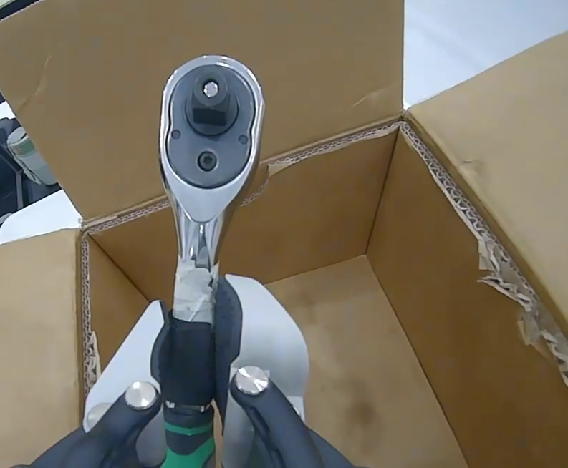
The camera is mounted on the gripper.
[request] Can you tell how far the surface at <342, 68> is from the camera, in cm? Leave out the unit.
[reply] 22.6
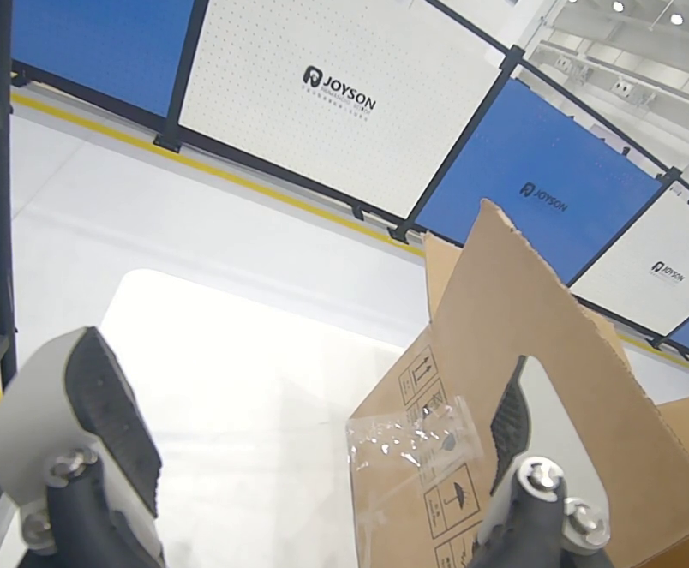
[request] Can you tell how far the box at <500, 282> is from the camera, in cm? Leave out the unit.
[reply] 28.4
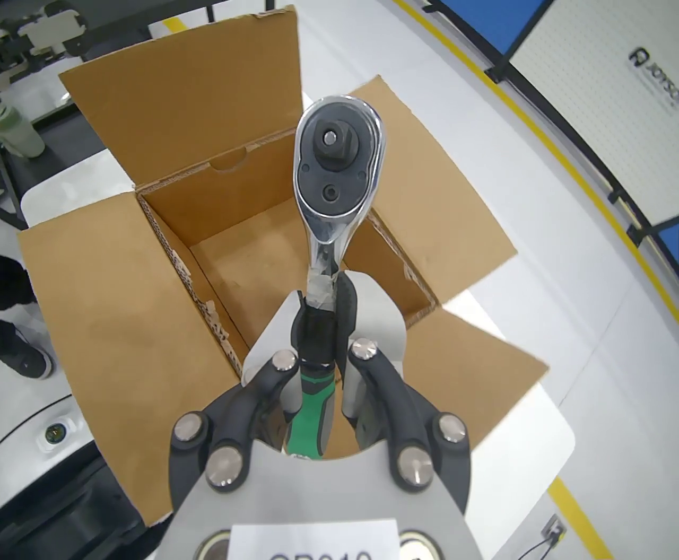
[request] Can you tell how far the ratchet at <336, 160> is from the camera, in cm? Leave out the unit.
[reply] 9.8
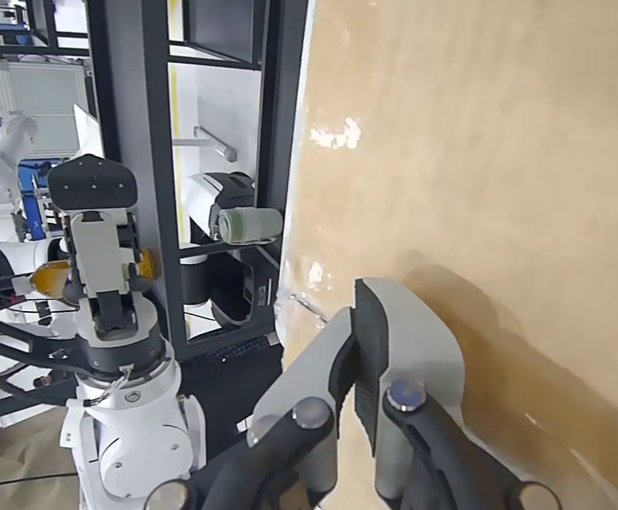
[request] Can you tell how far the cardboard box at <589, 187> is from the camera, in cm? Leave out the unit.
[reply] 6.8
